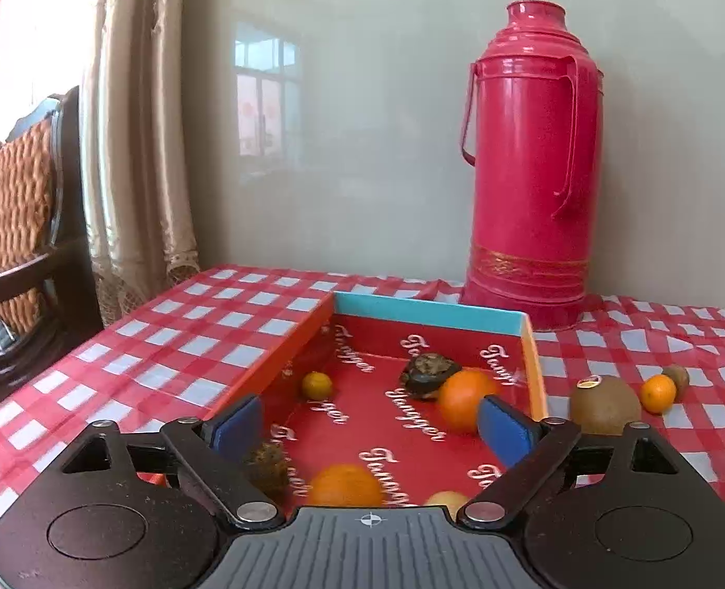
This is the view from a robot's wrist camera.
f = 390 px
Looking at this photo, is the small citrus at (317, 385) farther from the camera than the tall red thermos at (530, 166)? Return a boolean.
Answer:
false
Looking at this photo, is the orange at (463, 397) farther from the camera than the spot at pixel (342, 123)? Return a boolean.
Answer:
false
Looking at this photo, is the red box at (426, 314) farther from the camera than the dark fruit at (268, 465)? Return a boolean.
Answer:
true
Looking at this photo, is the spot at pixel (335, 39) farther from the camera than the kiwi at (604, 405)? Return a boolean.
Answer:
true
Looking at this photo, is the brown nut-like fruit at (677, 377) farther from the camera than the spot at pixel (76, 331)? Return a boolean.
Answer:
false
Looking at this photo, is the spot at pixel (256, 384) farther from the camera than the spot at pixel (449, 337)? Return a boolean.
Answer:
false
Along the viewing direction, how far away is the spot at pixel (207, 265)?
Answer:
around 67.9 centimeters
distance camera the spot at pixel (322, 377)
Answer:
around 28.1 centimeters
